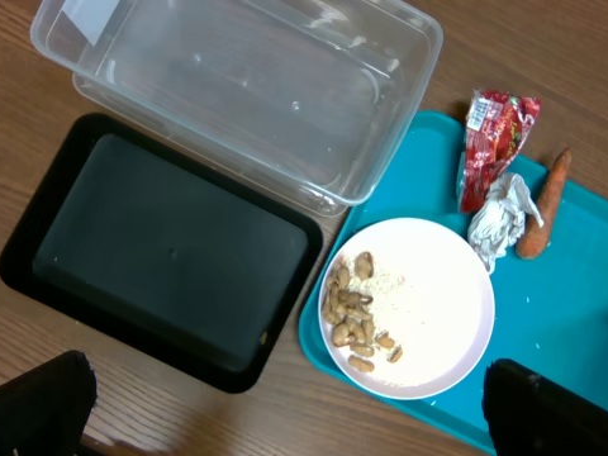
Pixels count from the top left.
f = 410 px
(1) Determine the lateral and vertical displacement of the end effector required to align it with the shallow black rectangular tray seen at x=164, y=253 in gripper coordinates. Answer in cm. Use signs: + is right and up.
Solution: (-13.1, -13.9)
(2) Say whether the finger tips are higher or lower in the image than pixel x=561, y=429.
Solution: higher
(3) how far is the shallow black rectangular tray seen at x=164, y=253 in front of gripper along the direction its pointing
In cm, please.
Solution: 30.3
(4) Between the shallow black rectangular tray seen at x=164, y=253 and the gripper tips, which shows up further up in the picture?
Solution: the shallow black rectangular tray seen at x=164, y=253
